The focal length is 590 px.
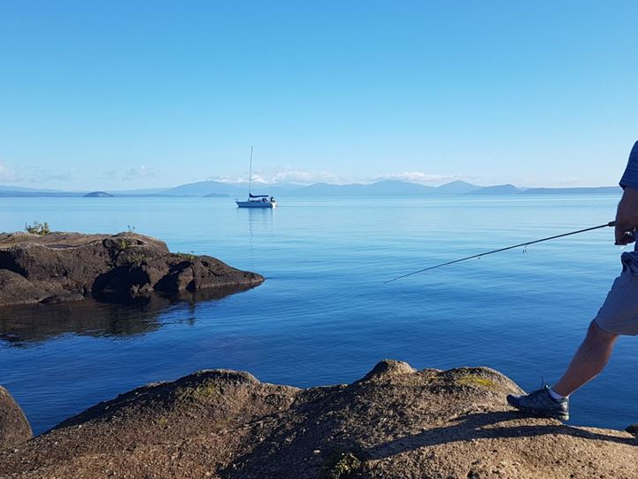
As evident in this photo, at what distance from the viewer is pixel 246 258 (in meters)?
40.9

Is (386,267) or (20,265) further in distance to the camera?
(386,267)

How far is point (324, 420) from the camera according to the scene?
6.94 meters

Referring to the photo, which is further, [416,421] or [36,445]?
[36,445]

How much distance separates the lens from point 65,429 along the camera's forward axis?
809 cm

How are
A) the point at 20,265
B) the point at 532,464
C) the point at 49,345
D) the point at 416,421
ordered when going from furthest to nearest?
the point at 20,265 → the point at 49,345 → the point at 416,421 → the point at 532,464

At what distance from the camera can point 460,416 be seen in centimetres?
602

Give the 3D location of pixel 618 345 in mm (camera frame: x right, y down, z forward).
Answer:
(8415, 2990, 16423)

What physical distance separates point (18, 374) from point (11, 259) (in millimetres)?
12259

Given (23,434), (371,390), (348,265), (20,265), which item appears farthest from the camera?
(348,265)

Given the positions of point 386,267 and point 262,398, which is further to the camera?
point 386,267

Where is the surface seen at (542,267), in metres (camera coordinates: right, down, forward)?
(12.99, 1.65, 34.01)

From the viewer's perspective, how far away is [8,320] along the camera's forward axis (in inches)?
817

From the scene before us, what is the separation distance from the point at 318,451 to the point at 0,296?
21313 millimetres

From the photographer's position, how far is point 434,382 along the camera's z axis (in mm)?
7663

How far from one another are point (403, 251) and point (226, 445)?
37157 mm

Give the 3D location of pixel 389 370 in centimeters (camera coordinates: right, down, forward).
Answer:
(102, 188, 841)

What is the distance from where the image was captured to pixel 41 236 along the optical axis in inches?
1243

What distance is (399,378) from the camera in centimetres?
801

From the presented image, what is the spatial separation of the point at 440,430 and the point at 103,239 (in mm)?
27854

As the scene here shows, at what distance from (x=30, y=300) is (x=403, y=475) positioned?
73.9 ft

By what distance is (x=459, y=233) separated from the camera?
59369 millimetres

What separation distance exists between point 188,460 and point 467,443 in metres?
3.29
